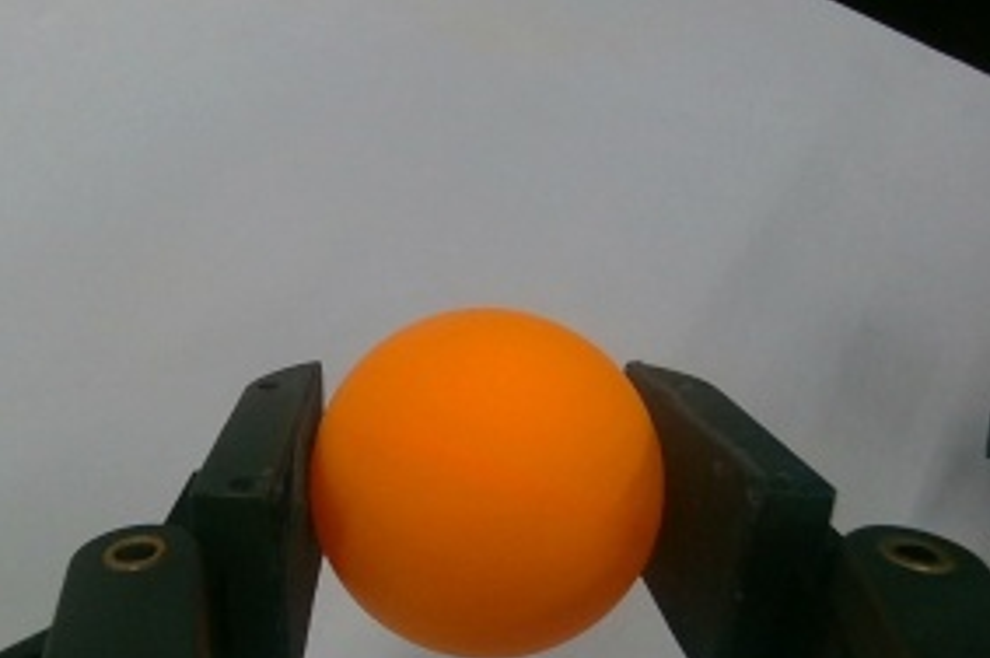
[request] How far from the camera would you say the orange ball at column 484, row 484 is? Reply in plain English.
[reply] In this image, the depth of the orange ball at column 484, row 484 is roughly 8.1 centimeters.
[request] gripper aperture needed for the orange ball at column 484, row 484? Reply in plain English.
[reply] Measured across, the orange ball at column 484, row 484 comes to 4.1 centimeters.
